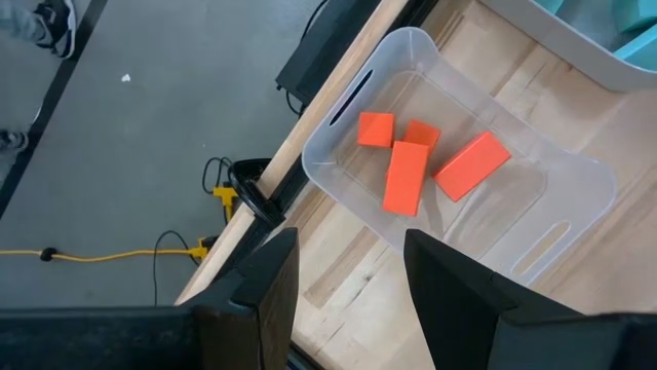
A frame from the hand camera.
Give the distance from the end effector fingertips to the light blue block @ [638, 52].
28.8 cm

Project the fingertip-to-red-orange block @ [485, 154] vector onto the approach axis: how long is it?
17.5 cm

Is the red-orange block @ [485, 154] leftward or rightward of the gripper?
right

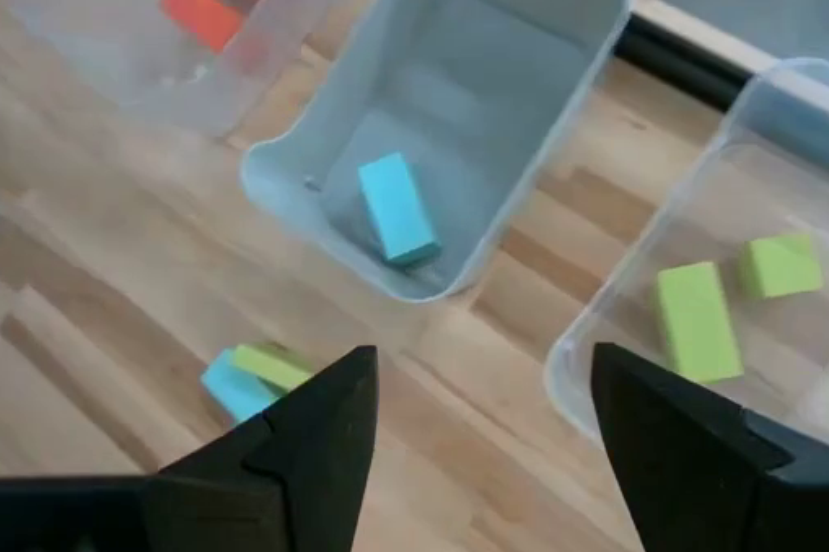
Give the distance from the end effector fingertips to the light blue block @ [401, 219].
21.5 cm

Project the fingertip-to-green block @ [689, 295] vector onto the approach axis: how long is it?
16.0 cm

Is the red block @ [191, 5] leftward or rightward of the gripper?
left

